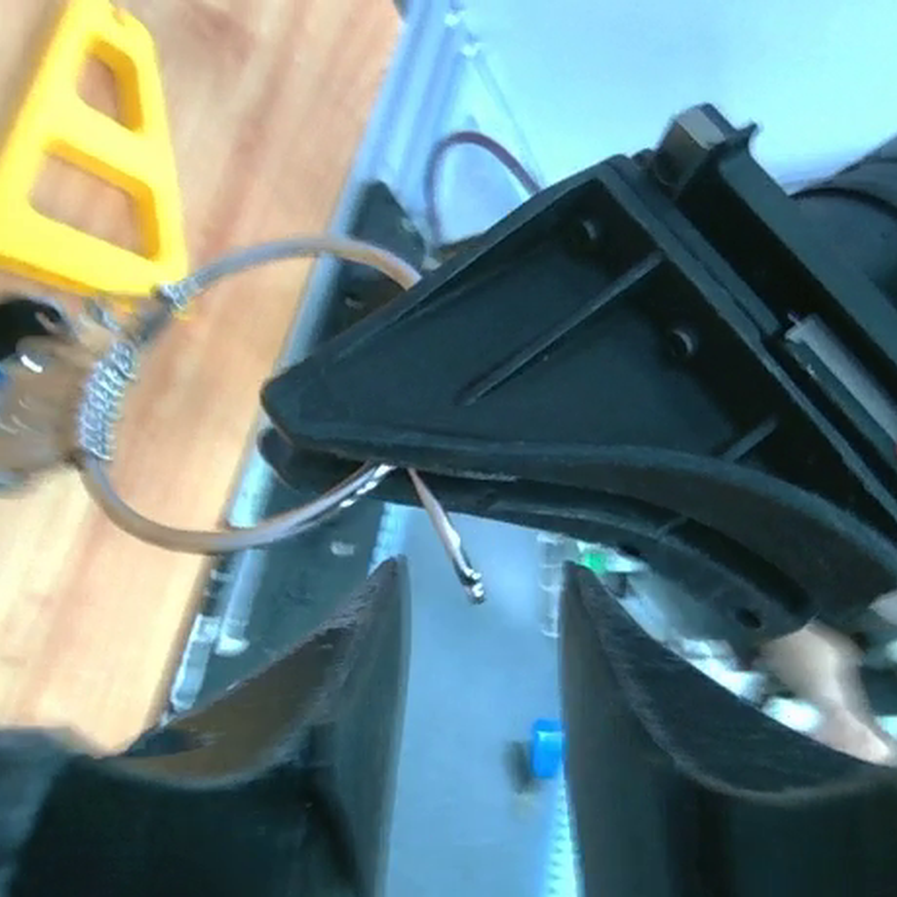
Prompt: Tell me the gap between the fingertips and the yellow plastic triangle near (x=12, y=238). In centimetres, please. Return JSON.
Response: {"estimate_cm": 26.0}

